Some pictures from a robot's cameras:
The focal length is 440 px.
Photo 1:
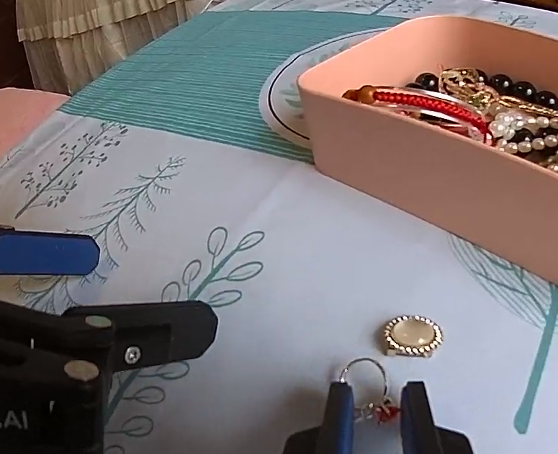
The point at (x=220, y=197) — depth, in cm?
22.0cm
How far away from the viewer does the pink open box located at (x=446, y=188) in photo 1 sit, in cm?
15.5cm
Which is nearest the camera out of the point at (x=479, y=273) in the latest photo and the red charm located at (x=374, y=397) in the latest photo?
the red charm located at (x=374, y=397) in the latest photo
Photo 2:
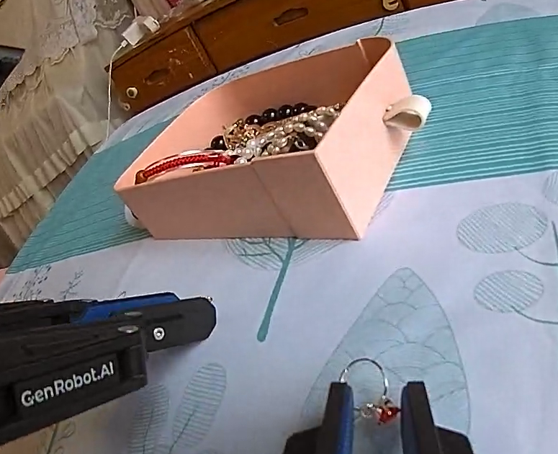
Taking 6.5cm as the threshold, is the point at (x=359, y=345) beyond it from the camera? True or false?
true
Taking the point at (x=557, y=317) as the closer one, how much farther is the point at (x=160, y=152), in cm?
19.5cm
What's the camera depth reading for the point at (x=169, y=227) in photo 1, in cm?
21.4cm
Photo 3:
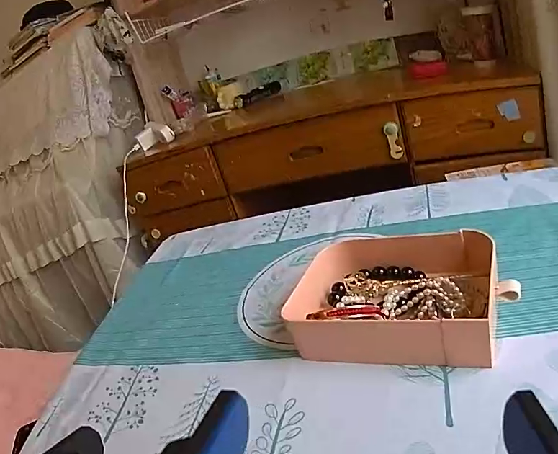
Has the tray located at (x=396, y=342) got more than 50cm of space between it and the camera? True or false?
false
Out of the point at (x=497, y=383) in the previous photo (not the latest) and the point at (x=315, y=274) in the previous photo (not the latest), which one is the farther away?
the point at (x=315, y=274) in the previous photo (not the latest)
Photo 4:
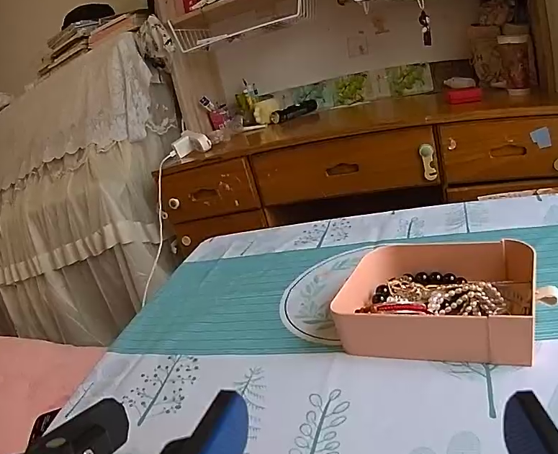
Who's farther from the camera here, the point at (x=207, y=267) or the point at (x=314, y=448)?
the point at (x=207, y=267)
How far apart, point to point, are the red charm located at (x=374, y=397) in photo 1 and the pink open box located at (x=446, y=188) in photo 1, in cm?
8.1cm
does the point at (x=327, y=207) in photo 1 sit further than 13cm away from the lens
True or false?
true
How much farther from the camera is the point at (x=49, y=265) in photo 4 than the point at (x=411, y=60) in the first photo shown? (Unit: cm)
128.4cm
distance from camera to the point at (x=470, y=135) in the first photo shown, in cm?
16.4cm
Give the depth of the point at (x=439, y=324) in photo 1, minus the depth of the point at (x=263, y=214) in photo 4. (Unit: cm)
-111.3cm
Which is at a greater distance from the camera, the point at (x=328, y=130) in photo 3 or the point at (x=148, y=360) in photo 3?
the point at (x=328, y=130) in photo 3
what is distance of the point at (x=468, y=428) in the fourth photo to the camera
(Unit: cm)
26.1cm
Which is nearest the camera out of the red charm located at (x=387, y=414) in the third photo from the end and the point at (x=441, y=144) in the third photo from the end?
the red charm located at (x=387, y=414) in the third photo from the end
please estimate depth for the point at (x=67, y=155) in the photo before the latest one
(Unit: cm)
133.3cm
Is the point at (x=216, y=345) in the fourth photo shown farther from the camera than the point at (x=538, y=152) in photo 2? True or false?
true
